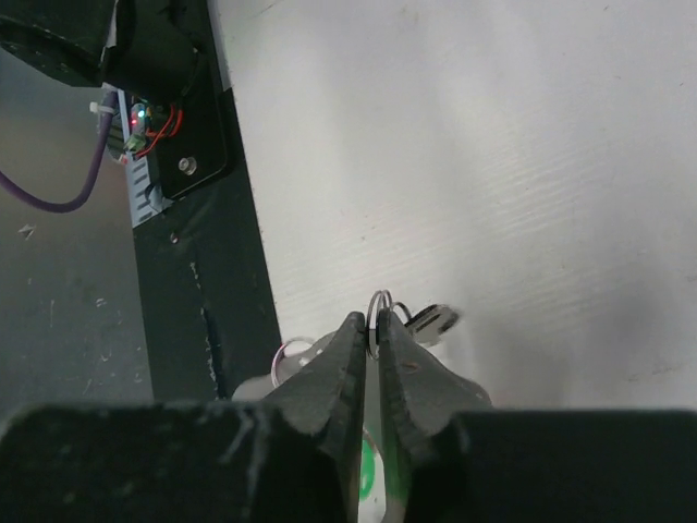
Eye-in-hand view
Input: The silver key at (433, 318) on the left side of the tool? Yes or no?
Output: no
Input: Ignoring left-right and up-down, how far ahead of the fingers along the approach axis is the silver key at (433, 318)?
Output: To be level with the silver key at (433, 318), the gripper must still advance 6 centimetres.
